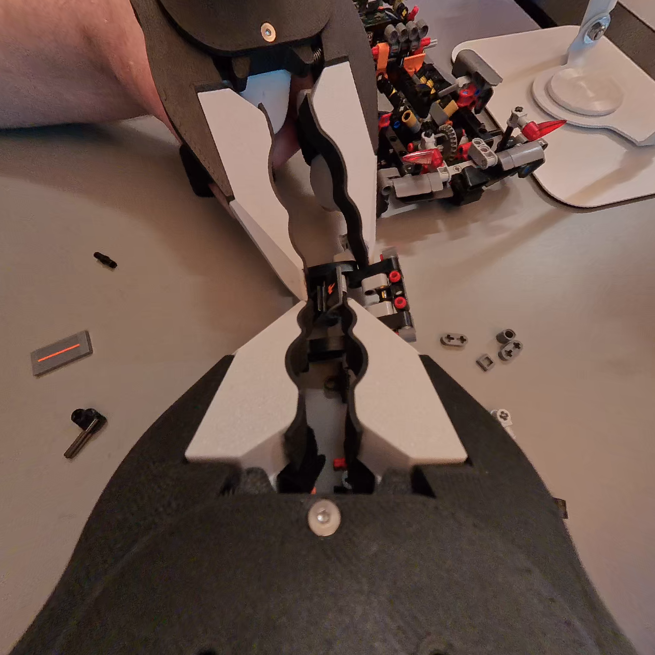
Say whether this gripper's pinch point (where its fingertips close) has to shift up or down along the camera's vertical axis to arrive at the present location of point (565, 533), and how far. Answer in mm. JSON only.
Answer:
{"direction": "down", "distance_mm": 53}

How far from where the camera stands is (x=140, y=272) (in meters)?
0.191

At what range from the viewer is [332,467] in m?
0.147

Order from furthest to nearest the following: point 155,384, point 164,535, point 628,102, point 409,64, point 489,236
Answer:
point 628,102, point 409,64, point 489,236, point 155,384, point 164,535

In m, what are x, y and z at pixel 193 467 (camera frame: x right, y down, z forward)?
(-0.030, 0.031, 0.061)

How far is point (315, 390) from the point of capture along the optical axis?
0.533 ft

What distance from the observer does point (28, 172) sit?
22.5cm

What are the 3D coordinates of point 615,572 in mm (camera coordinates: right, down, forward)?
(137, 117, 131)

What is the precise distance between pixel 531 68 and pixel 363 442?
1.293ft

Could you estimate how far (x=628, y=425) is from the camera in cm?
15.5

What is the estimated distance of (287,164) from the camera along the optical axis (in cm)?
22.9

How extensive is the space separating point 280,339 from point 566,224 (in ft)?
0.778

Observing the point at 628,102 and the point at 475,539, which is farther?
the point at 628,102

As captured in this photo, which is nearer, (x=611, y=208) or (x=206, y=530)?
(x=206, y=530)

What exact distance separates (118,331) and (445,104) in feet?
0.920

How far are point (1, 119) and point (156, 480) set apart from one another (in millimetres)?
328

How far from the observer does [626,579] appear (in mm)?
130

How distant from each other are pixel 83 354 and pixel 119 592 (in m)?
0.175

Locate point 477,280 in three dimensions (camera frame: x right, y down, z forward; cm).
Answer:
(10.3, -3.2, 18.9)

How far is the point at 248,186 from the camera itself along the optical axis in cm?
12.6

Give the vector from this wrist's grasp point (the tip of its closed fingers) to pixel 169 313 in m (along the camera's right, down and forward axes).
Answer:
(-0.104, 0.006, 0.028)

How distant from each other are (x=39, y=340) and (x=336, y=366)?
0.614 ft

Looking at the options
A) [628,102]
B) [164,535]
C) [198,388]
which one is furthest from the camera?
[628,102]

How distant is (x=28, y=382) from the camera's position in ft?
0.537

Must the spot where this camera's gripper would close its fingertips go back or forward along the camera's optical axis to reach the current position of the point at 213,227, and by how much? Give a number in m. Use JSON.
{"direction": "forward", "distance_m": 0.053}

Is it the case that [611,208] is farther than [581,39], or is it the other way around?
[581,39]

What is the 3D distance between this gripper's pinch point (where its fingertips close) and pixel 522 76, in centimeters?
31.4
